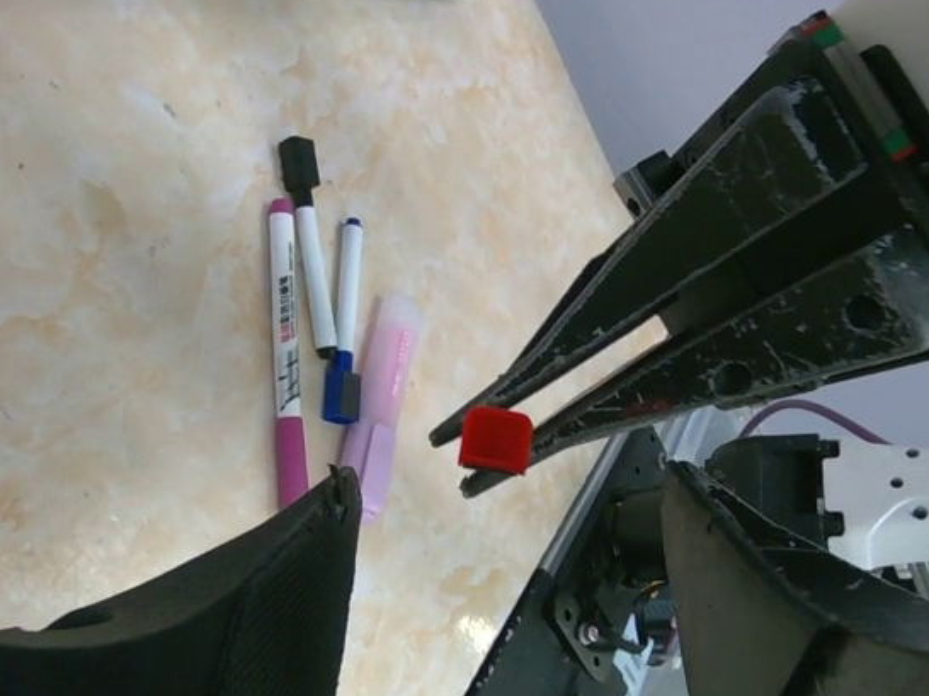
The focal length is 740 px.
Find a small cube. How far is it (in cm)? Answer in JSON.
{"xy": [495, 444], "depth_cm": 14.1}
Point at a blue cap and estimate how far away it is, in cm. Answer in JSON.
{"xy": [341, 380], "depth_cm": 33.7}
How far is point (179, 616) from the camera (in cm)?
7.3
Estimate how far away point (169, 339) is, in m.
0.28
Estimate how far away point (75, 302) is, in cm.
25.9
